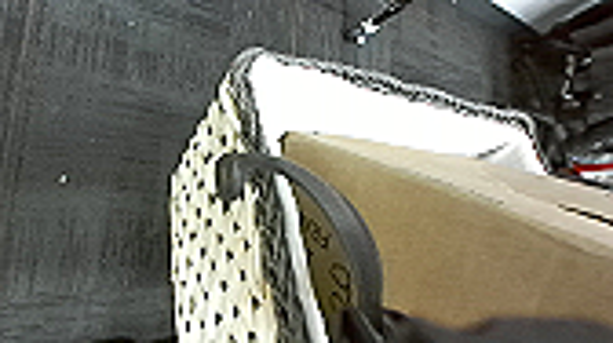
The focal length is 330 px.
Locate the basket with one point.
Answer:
[213, 264]

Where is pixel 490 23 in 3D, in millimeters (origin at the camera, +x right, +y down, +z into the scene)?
(984, -819, 1698)

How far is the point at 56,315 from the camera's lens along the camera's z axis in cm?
62.3

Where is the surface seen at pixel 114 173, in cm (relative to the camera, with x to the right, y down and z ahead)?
(-40.6, -1.5, 70.6)

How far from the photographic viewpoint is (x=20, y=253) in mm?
606

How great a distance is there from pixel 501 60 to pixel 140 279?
6.374 ft

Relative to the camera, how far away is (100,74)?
717mm

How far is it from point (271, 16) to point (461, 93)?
0.955 metres

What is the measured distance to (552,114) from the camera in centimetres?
163.3

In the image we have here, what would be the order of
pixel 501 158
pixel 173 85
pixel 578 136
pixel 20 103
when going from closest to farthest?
1. pixel 501 158
2. pixel 20 103
3. pixel 173 85
4. pixel 578 136

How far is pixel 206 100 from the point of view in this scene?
0.839 m

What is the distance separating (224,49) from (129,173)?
0.414 m

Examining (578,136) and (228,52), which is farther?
(578,136)

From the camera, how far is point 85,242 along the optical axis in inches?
26.09

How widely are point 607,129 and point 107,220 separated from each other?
1.624 metres

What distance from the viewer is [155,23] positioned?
0.795 meters

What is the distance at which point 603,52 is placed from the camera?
1221 millimetres

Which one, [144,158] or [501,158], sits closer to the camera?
[501,158]
